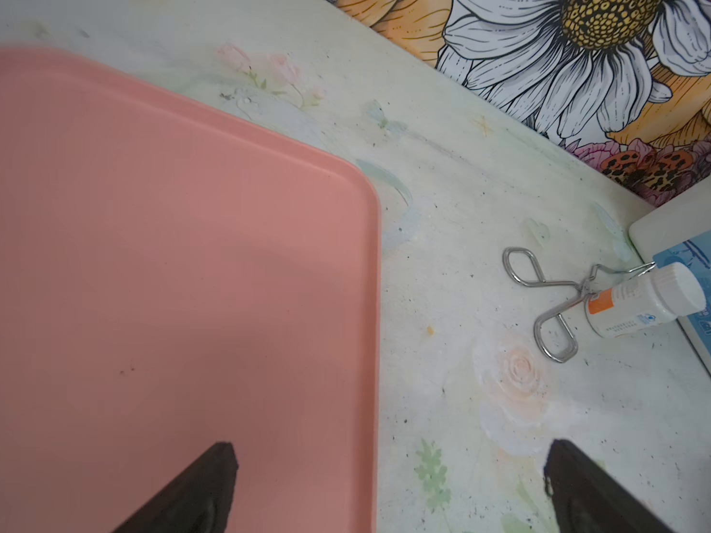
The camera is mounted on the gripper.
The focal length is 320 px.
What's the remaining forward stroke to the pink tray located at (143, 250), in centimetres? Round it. The fingertips would come level with the pink tray located at (143, 250) after a forward move of 10 centimetres.
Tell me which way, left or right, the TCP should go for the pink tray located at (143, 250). From the hand's current position, the pink tray located at (143, 250) is to the left.
